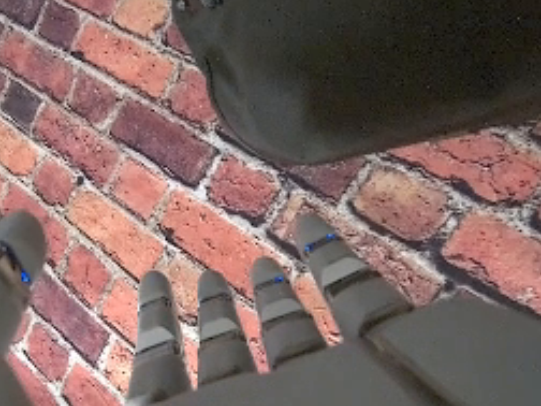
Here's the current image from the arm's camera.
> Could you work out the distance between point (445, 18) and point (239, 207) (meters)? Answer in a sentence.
The direct distance between point (445, 18) and point (239, 207) works out to 0.445 m.
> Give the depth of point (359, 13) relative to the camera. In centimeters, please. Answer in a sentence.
Measured from the camera, point (359, 13) is 19.9 cm away.
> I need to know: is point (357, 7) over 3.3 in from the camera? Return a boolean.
True
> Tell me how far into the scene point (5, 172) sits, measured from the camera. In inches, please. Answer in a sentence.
In this image, the depth of point (5, 172) is roughly 29.7 in.
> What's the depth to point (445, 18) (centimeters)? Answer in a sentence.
The camera is separated from point (445, 18) by 18.0 cm.
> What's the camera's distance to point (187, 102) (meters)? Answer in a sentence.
Point (187, 102) is at a depth of 0.669 m.
